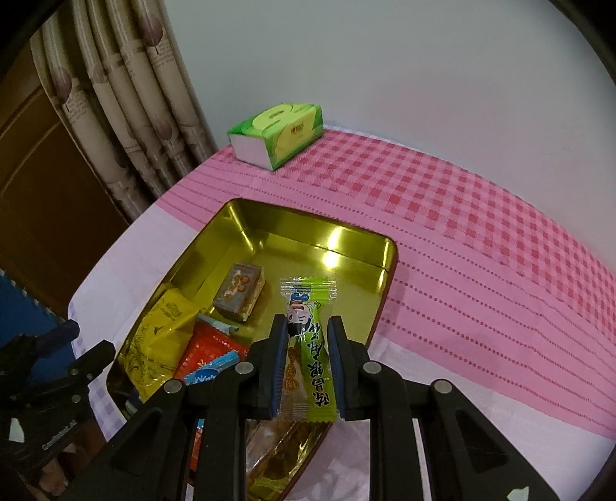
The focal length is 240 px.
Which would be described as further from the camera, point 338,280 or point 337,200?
point 337,200

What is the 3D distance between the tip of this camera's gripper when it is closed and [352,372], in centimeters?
5.4

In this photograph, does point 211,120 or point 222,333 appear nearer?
point 222,333

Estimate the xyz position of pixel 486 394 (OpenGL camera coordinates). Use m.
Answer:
(0.152, -0.112, -0.133)

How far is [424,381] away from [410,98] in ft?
1.19

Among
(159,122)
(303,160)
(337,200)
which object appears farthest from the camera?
(159,122)

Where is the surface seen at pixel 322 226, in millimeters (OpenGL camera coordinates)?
(13, 31, -208)

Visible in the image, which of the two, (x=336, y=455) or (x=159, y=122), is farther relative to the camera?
(x=159, y=122)

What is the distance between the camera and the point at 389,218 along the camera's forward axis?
0.825 ft

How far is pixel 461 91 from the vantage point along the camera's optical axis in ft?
0.68

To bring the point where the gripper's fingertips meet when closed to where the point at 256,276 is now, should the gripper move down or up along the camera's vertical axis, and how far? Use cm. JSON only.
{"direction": "up", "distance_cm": 2.4}

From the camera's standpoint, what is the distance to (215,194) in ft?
1.07

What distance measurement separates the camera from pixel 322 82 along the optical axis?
33.5 cm

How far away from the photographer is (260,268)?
210mm

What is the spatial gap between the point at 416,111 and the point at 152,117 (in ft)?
2.40

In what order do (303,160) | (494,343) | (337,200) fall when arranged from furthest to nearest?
(303,160) → (337,200) → (494,343)

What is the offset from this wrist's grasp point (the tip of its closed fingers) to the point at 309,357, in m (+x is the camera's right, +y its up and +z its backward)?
(0.000, -0.008, 0.025)

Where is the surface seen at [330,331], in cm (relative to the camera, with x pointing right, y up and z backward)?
(1.1, -3.2, -10.6)

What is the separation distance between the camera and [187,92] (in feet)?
1.83

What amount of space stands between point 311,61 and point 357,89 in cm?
10.3

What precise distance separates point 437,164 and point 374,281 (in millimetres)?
232

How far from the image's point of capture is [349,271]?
8.61 inches

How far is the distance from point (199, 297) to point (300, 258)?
111 millimetres

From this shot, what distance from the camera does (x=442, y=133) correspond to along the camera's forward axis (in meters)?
0.28

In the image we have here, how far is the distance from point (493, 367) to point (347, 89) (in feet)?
1.42

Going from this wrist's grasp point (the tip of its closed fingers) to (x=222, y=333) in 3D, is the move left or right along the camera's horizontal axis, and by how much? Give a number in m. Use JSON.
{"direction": "left", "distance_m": 0.066}

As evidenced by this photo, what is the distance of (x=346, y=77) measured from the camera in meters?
0.30
